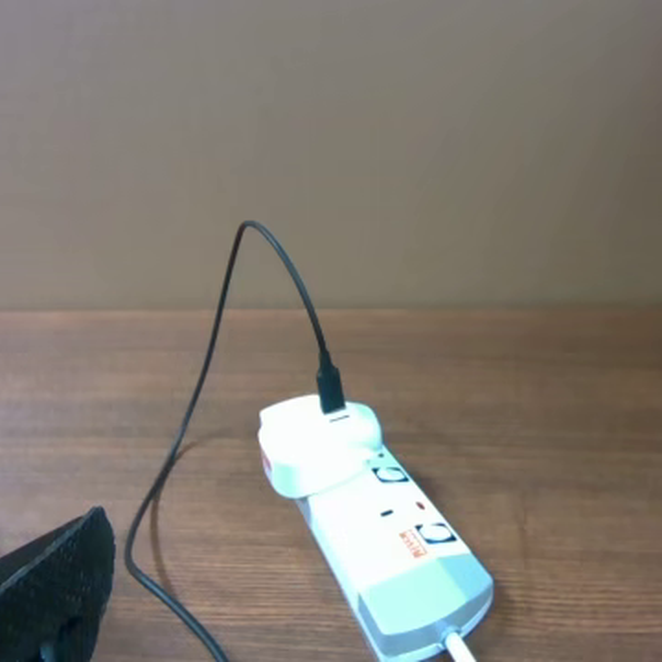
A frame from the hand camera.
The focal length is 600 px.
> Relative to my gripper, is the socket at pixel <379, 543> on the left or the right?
left
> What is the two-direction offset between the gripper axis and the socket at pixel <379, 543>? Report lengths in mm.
left 12 millimetres; down 156 millimetres
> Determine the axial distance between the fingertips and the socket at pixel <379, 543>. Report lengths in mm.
161 millimetres
